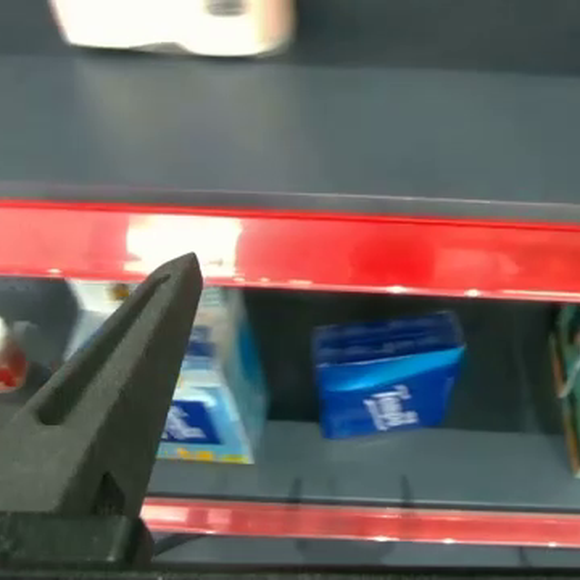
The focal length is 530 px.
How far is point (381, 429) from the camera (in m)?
0.62
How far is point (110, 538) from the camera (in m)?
0.06
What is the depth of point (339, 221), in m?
0.25
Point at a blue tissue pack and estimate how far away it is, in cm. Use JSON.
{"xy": [387, 361], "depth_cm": 52.1}
